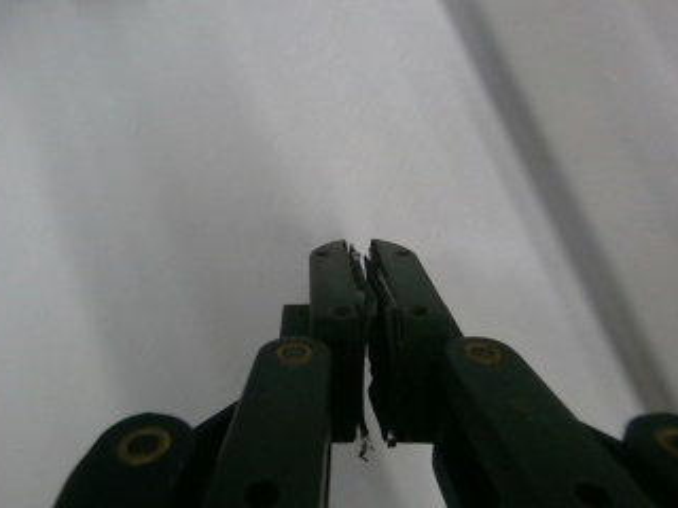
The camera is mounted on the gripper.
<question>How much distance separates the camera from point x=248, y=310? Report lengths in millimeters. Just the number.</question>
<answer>140</answer>
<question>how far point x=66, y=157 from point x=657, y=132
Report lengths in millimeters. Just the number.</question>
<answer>184</answer>
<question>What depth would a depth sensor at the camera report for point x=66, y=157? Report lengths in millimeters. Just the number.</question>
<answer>145</answer>
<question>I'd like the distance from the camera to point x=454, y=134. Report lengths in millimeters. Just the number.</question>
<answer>142</answer>
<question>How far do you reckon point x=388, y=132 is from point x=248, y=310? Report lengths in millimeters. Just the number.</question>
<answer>70</answer>
